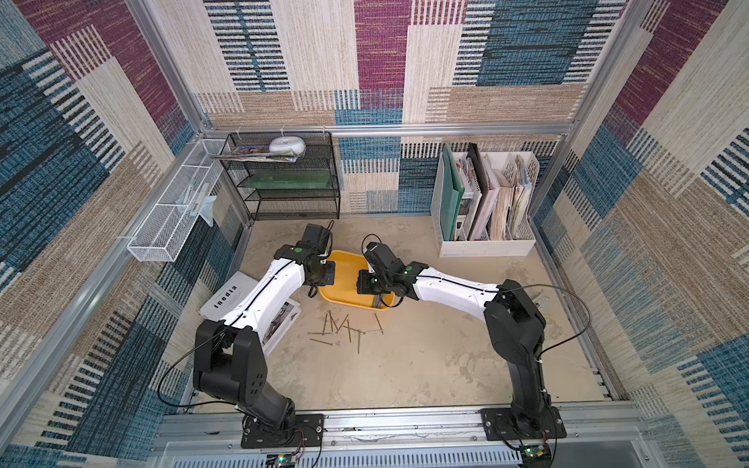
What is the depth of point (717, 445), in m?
0.595
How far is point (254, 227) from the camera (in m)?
1.209
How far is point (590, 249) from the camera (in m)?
0.931
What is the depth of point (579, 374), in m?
0.841
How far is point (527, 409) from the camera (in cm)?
63.4
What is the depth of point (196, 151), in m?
0.892
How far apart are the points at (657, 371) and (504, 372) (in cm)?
34.5
